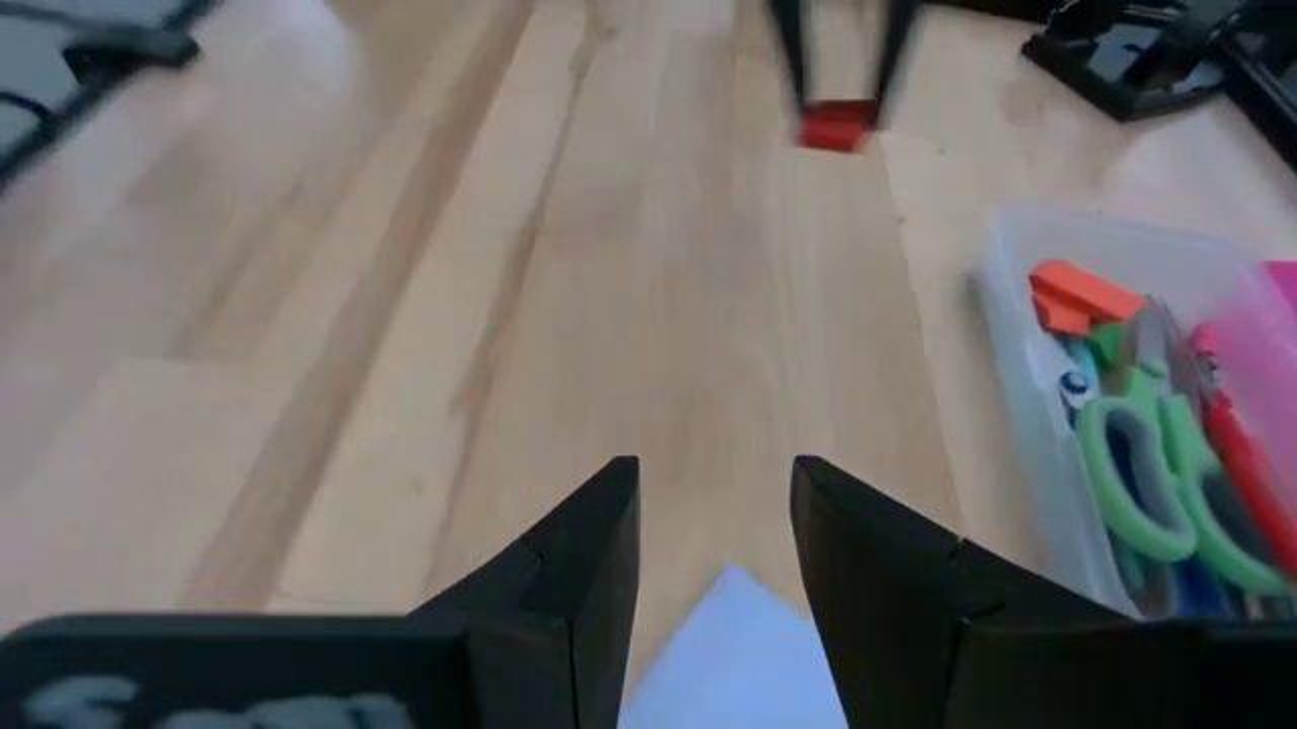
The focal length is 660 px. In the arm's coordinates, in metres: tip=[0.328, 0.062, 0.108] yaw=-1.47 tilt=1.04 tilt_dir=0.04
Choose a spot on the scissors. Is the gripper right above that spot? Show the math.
Scissors: at (1168, 503)
Where the gripper would land: (646, 668)
Error right in the picture: about 0.170 m
Error up in the picture: about 0.047 m
Picture right, in the arm's axes = (cos(yaw), sin(yaw)) = (cos(-1.47), sin(-1.47)) = (0.101, -0.995)
Picture up, in the arm's axes = (-sin(yaw), cos(yaw)) = (0.995, 0.101)
Move = error right * picture right + error up * picture up = 0.170 * (0.101, -0.995) + 0.047 * (0.995, 0.101) = (0.064, -0.164) m
New position = tip + move = (0.328, 0.062) + (0.064, -0.164) = (0.392, -0.102) m
Length of the move = sqrt(0.064^2 + (-0.164)^2) = 0.176 m
Lined up (within 0.02 m)? 0.176 >= 0.02, so no
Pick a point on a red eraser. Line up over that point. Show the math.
Red eraser: at (1087, 292)
Where the gripper would land: (646, 668)
Error right in the picture: about 0.201 m
Error up in the picture: about 0.164 m
Picture right, in the arm's axes = (cos(yaw), sin(yaw)) = (cos(-1.47), sin(-1.47)) = (0.101, -0.995)
Picture up, in the arm's axes = (-sin(yaw), cos(yaw)) = (0.995, 0.101)
Move = error right * picture right + error up * picture up = 0.201 * (0.101, -0.995) + 0.164 * (0.995, 0.101) = (0.183, -0.183) m
New position = tip + move = (0.328, 0.062) + (0.183, -0.183) = (0.511, -0.121) m
Length of the move = sqrt(0.183^2 + (-0.183)^2) = 0.259 m
Already lined up (within 0.02 m)? 0.259 >= 0.02, so no
